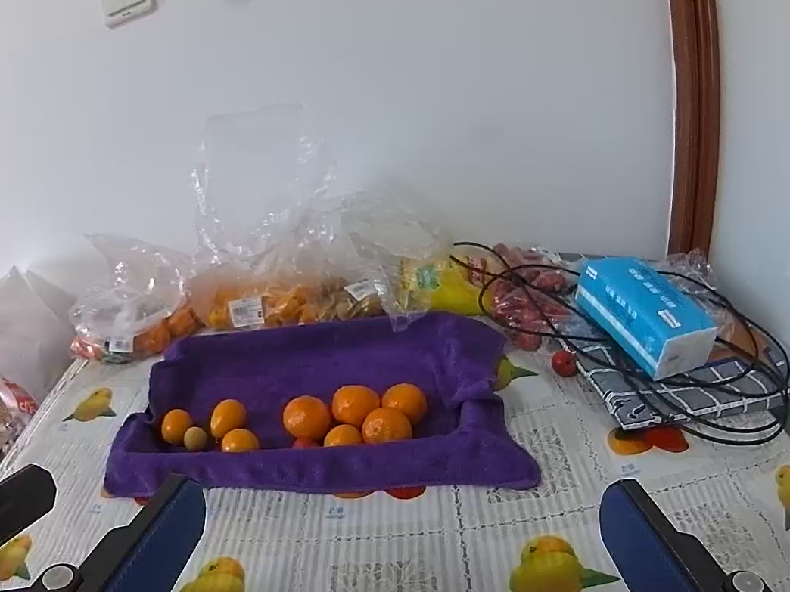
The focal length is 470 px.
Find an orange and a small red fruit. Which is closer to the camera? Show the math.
Orange: at (354, 404), depth: about 40.8 cm
Small red fruit: at (564, 366), depth: about 46.3 cm
Comparison: 40.8 < 46.3
Closer to the camera: orange
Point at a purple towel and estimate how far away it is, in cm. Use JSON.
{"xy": [446, 352], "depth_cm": 49.0}
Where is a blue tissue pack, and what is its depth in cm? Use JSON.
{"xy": [657, 325], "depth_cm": 40.5}
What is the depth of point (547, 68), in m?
0.534
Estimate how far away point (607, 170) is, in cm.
61.1
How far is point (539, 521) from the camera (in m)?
0.327
